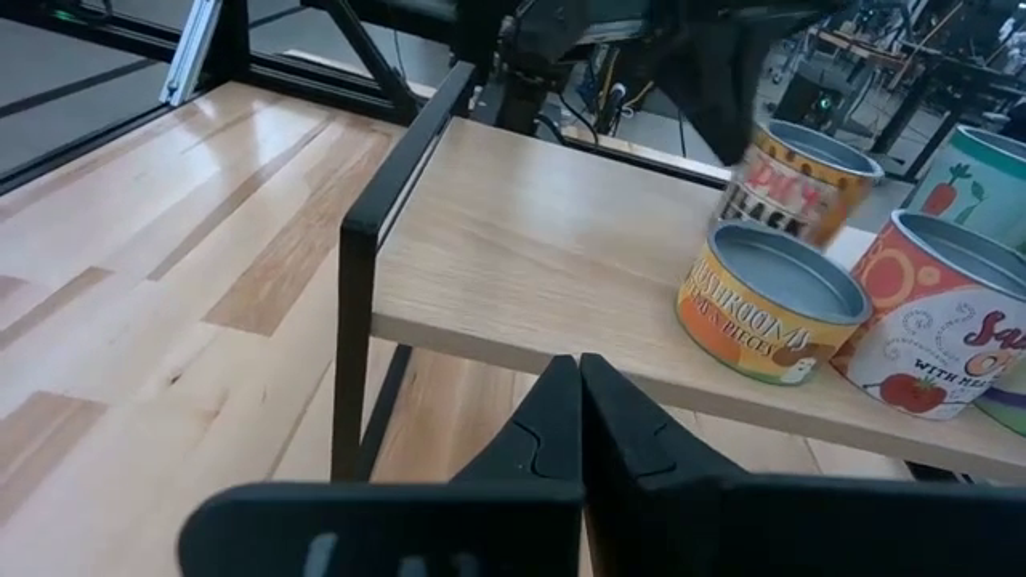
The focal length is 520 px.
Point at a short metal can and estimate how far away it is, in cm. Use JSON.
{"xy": [771, 303], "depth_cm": 18.1}
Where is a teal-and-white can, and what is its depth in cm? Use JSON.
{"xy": [970, 191], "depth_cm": 25.2}
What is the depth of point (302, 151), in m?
0.558
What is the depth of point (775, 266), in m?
0.211
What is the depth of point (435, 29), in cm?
105.6
